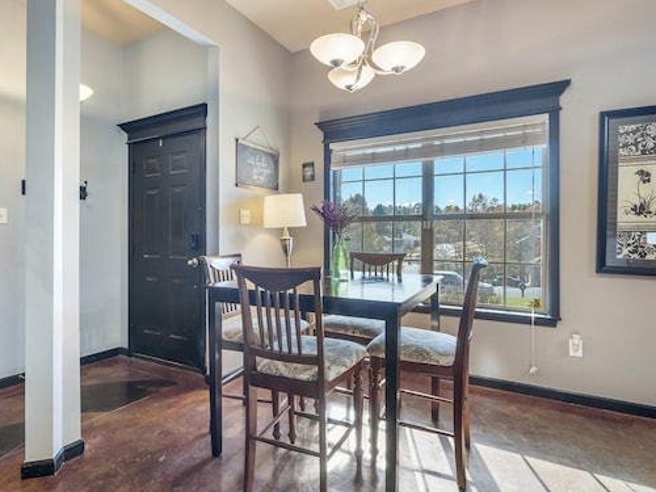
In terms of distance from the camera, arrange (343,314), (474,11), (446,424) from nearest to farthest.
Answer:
(343,314), (446,424), (474,11)

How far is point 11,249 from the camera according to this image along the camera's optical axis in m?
2.81

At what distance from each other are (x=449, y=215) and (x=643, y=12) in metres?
1.74

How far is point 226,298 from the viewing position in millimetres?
1860

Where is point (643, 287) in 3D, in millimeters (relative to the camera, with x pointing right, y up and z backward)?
(2035, -268, -2450)

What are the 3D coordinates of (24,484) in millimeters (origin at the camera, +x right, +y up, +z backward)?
(-1415, -1109, -1721)

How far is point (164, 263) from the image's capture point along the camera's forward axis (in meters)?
3.35

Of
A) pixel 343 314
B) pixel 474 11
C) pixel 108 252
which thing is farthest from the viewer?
pixel 108 252

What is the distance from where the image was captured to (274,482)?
1.77m

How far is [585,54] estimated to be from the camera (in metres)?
2.53

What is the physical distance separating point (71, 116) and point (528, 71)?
9.73ft

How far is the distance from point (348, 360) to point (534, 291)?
1807mm

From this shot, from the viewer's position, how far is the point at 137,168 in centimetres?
352

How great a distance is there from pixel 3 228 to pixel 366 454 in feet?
10.0

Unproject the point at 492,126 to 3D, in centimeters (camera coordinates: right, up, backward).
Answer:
(125, 91, -283)

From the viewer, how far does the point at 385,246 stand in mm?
3339

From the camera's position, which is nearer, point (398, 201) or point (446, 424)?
point (446, 424)

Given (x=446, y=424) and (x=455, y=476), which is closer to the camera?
(x=455, y=476)

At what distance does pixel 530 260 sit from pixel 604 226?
505 millimetres

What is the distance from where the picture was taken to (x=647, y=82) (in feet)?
7.84

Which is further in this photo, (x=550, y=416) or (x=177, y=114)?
(x=177, y=114)

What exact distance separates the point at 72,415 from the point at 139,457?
0.41 meters

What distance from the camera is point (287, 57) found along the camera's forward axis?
359cm
